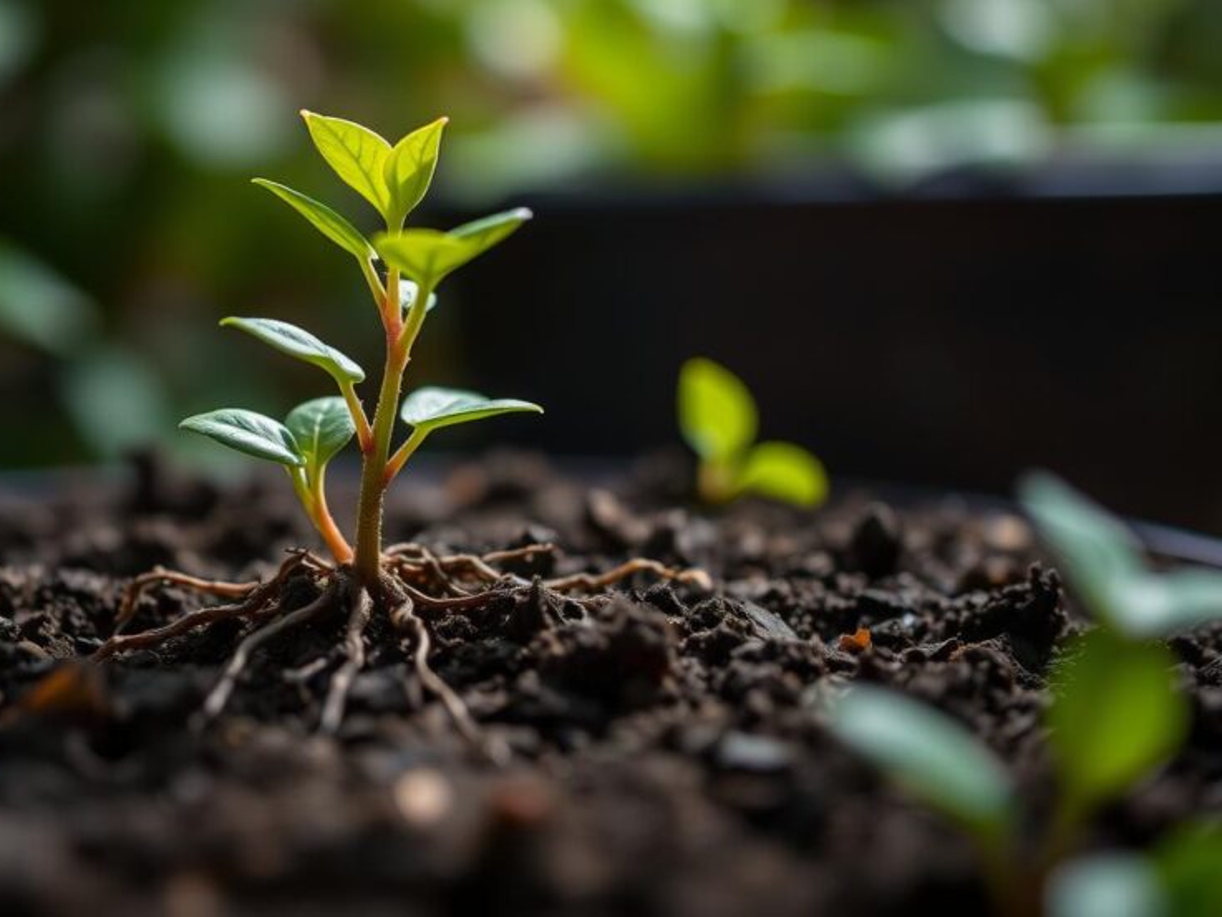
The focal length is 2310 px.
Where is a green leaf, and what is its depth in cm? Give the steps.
Pixel: (927, 756)
Endpoints: (841, 697), (1012, 821)
Apparent span = sqrt((1012 - 841)^2 + (821 - 697)^2) = 211 px
Actual span ≈ 2.6 cm
Distance = focal length * actual span / apparent span = 2310 * 2.6 / 211 = 28.5 cm
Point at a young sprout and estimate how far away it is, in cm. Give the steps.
Pixel: (400, 322)
Endpoints: (332, 554), (412, 133)
Apparent span = sqrt((412 - 332)^2 + (554 - 133)^2) = 429 px
Actual span ≈ 6.8 cm
Distance = focal length * actual span / apparent span = 2310 * 6.8 / 429 = 36.6 cm
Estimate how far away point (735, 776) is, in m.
0.322
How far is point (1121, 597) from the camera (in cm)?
28.3
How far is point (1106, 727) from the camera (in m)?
0.286
